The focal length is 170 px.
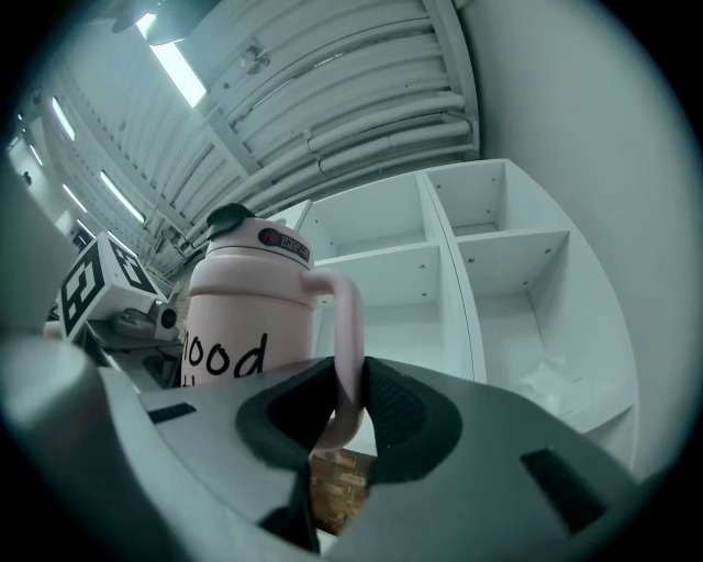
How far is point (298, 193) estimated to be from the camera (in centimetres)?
120.3

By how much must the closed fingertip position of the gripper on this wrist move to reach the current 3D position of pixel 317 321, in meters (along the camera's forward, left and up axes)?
(0.436, 0.105, -0.093)

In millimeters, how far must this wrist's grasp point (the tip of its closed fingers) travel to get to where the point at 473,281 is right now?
378

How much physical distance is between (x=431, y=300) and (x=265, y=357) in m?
0.443

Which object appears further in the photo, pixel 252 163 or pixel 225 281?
pixel 252 163

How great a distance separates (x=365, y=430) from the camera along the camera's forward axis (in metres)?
0.240

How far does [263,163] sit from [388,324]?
1.794 m

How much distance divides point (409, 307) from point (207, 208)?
9.188 ft

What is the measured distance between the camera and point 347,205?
0.566m

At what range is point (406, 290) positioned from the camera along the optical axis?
40.9 centimetres

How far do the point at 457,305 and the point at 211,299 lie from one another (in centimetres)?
27.0

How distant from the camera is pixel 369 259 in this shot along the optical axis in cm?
32.9

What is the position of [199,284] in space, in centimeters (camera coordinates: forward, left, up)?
(7.9, 9.0, -0.4)

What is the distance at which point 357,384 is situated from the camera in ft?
0.296

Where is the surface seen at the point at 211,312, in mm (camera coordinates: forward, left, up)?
(77, 79, -19)

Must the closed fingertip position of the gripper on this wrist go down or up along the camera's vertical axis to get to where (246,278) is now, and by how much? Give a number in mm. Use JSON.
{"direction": "up", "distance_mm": 53}

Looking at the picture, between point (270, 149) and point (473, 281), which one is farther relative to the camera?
point (270, 149)

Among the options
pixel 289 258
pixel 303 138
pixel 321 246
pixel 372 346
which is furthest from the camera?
pixel 303 138

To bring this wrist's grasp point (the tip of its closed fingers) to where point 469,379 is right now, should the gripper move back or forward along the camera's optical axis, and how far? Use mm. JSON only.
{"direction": "forward", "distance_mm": 51}

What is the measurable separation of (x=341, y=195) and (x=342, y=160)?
1.997 feet

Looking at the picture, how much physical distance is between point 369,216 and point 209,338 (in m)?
0.599

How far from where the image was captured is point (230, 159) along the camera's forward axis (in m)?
1.090

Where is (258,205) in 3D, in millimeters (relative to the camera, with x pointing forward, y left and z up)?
(1314, 830, 646)

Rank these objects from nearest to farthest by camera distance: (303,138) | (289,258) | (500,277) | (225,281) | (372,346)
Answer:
(225,281) → (289,258) → (500,277) → (372,346) → (303,138)

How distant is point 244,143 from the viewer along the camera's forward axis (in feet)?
3.725

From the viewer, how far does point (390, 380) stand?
0.071m

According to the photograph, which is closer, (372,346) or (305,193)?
(372,346)
